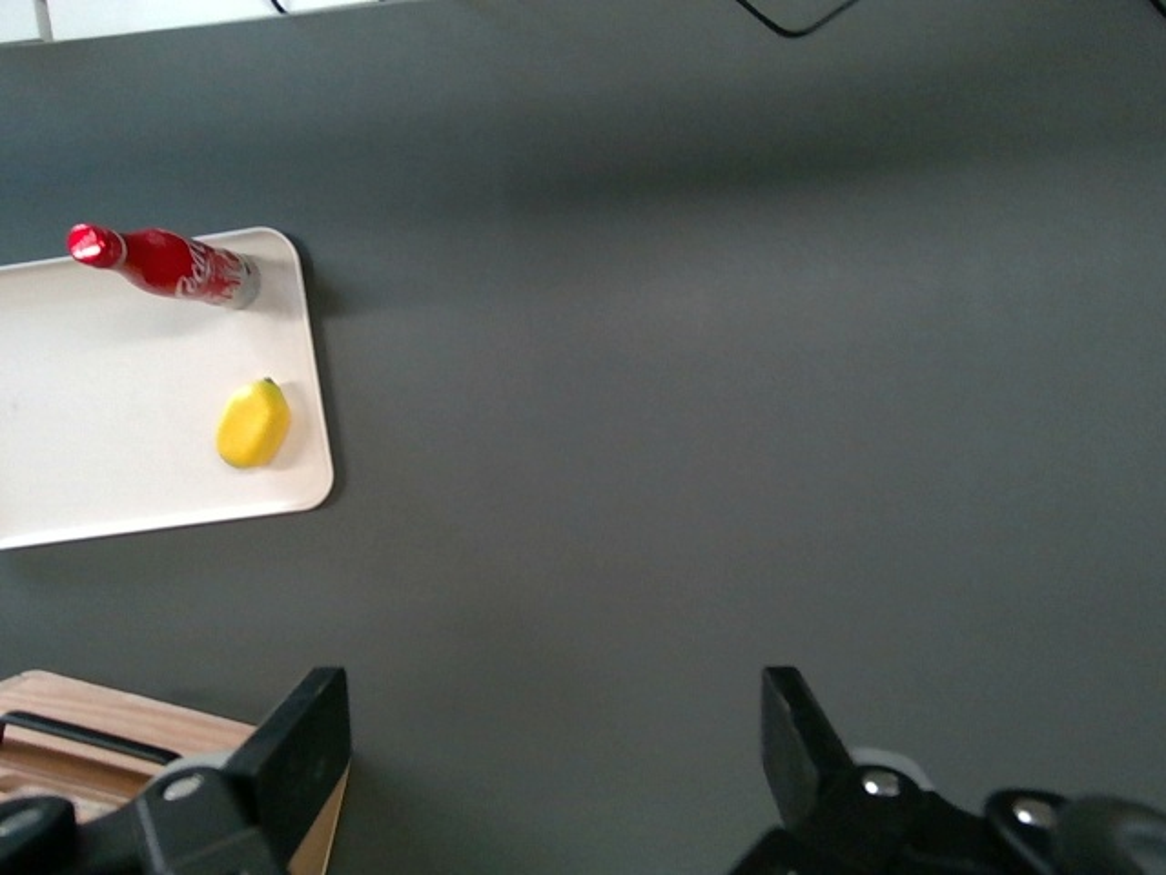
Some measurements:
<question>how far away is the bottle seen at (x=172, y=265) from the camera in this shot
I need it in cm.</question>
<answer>Depth: 53.8 cm.</answer>
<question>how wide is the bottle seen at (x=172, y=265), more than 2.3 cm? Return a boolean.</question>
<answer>true</answer>
